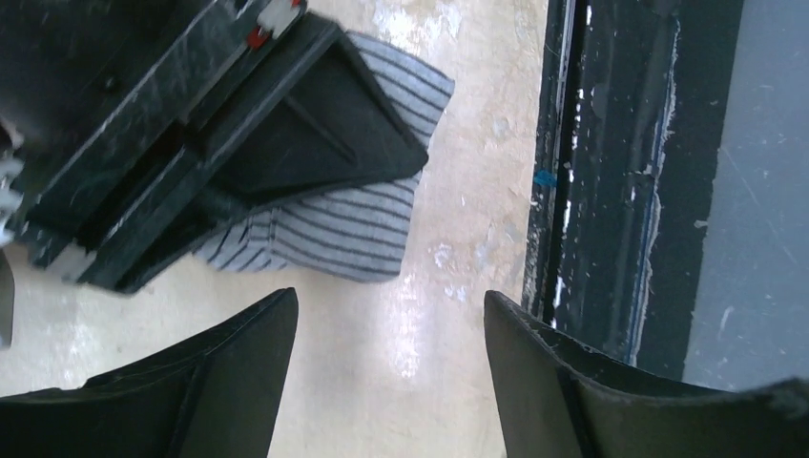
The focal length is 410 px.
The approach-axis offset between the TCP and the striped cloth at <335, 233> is 30 millimetres.
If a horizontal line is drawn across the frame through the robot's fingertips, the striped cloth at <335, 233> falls above it.
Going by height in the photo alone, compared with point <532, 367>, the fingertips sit higher.
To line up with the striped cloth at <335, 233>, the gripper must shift left.
